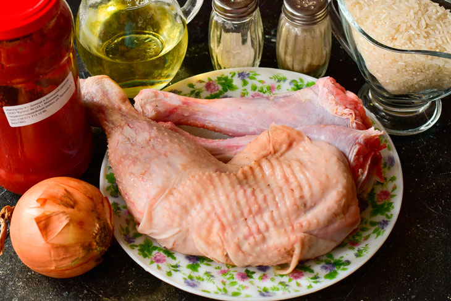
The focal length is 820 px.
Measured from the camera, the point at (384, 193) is 642 millimetres away.
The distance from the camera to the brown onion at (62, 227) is 576 millimetres.
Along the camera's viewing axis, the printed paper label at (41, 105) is 589 millimetres out.
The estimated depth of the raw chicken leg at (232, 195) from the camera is 586 millimetres.
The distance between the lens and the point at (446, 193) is 684 millimetres.
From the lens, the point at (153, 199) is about 590 millimetres away.
